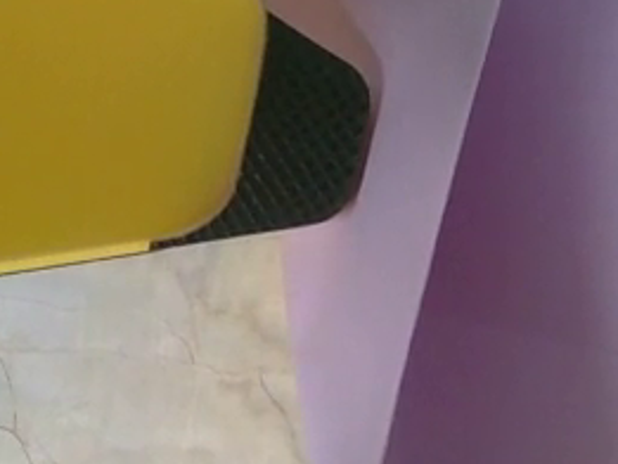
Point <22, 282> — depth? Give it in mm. I'd say 166 mm.
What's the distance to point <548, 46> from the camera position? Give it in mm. It's about 96 mm away.
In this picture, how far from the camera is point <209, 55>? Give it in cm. I'd estimate 5.6 cm.
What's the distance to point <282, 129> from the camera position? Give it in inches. 3.5 in.
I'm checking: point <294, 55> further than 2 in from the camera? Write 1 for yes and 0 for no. 1
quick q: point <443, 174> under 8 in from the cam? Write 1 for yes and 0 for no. 1
